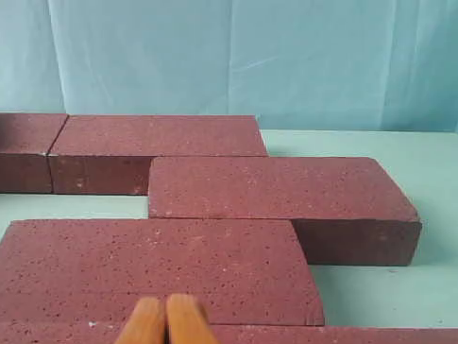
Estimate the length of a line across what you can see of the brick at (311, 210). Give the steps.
Actual size ~ 23.0 cm
Edges: (149, 209), (415, 212)
Size in the image = sqrt((415 - 149)**2 + (212 - 209)**2) = 266 px
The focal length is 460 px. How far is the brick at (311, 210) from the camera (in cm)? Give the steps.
Distance from the camera = focal length * actual size / size in the image = 460 * 23.0 / 266 = 39.8 cm
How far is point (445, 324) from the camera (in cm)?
36.2
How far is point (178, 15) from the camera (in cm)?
63.5
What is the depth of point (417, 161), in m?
0.601
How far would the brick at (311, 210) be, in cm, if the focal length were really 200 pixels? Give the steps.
Distance from the camera = focal length * actual size / size in the image = 200 * 23.0 / 266 = 17.3 cm
